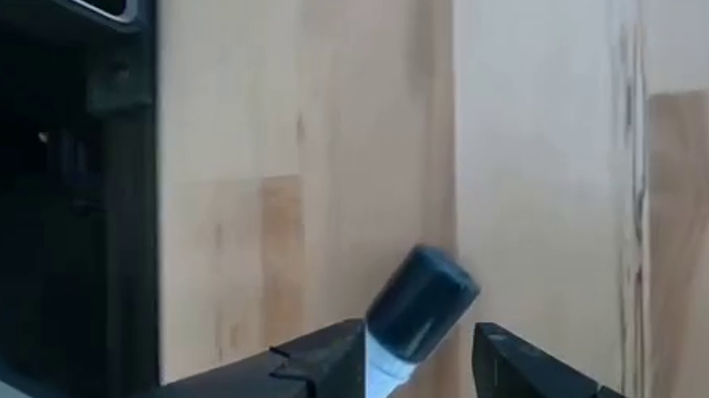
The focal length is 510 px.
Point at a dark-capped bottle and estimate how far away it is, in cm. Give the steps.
Location: (414, 315)
Endpoints: (371, 305), (431, 353)
Apparent span = √((431 − 371)² + (353 − 305)²) = 77 px
Actual span ≈ 1.9 cm
Distance from the camera = focal length × actual span / apparent span = 510 × 1.9 / 77 = 12.6 cm
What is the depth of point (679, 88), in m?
0.114
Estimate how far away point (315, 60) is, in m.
0.145
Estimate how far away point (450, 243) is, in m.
0.131
